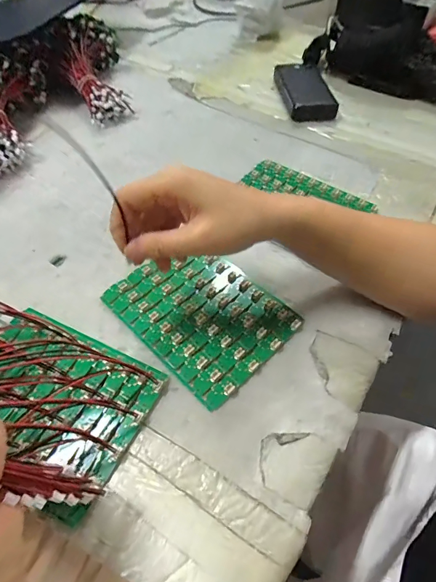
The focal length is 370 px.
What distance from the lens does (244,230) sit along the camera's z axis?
274 millimetres

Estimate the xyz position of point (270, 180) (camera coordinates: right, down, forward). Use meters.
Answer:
(0.067, -0.143, 0.479)

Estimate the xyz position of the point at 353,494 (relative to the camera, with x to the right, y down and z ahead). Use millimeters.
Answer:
(171, 257, 469)

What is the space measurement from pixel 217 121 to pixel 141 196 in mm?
361

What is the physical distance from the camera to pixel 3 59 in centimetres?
53.8

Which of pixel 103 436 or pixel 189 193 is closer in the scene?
pixel 189 193

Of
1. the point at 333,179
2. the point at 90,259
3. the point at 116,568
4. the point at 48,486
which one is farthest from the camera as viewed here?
the point at 333,179

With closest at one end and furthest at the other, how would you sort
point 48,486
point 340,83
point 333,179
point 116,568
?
point 48,486, point 116,568, point 333,179, point 340,83

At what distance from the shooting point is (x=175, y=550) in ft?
0.83

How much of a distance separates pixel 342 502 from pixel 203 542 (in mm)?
284

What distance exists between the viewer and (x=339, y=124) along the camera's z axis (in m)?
0.57

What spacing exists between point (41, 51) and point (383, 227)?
58.3 cm

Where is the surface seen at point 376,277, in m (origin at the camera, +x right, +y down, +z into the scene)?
(0.142, -0.012, 0.333)

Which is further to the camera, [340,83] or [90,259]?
[340,83]

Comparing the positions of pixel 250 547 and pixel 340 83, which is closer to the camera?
pixel 250 547

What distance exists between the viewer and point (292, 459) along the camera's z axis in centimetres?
29.1

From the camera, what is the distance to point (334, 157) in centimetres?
51.6

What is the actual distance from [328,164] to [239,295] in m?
0.26

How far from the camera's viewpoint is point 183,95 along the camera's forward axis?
0.60m

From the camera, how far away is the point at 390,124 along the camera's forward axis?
56.6cm

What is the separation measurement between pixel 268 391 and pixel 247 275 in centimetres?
12.4

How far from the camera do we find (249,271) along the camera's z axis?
0.39 metres

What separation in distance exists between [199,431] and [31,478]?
13.0 centimetres
